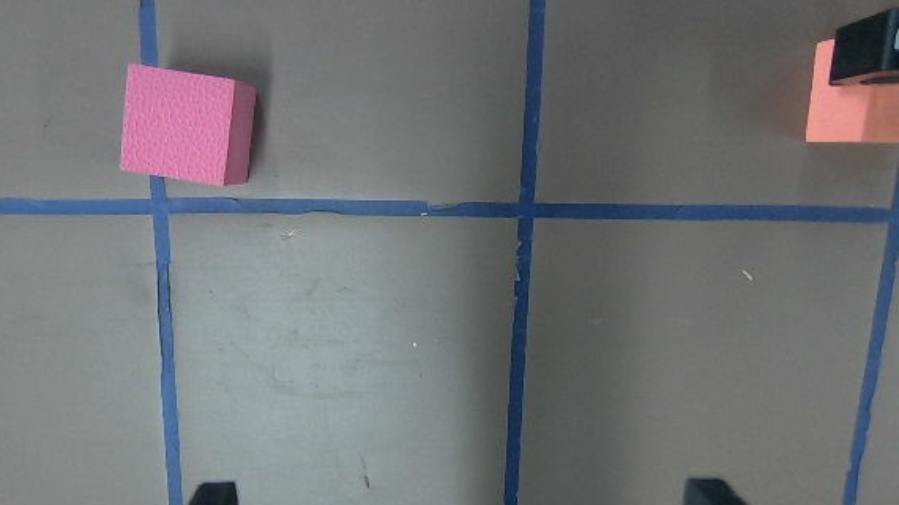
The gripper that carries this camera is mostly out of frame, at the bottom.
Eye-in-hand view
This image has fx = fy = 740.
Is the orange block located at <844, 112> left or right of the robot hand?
Right.
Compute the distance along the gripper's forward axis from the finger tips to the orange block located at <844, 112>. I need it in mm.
308 mm.
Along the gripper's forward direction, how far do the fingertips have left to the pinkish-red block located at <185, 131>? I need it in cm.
27.7 cm.
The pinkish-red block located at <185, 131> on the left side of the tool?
Yes.
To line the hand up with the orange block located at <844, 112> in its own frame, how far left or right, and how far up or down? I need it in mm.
Right: 241 mm; up: 97 mm.
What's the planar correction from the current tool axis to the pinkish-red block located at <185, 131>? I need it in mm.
Left: 143 mm; up: 85 mm.
